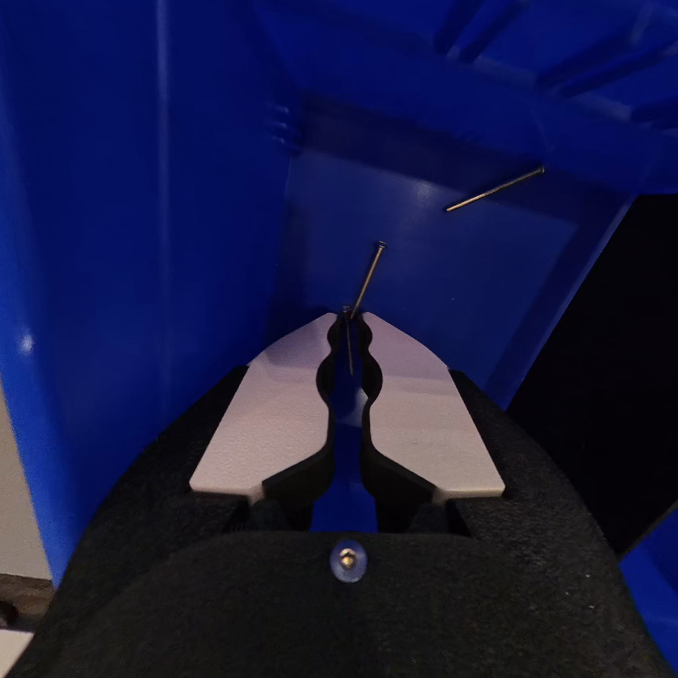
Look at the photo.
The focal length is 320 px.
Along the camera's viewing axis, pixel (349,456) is 186mm out.
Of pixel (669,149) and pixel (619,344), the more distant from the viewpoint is pixel (619,344).
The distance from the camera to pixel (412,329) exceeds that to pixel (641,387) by 50mm.
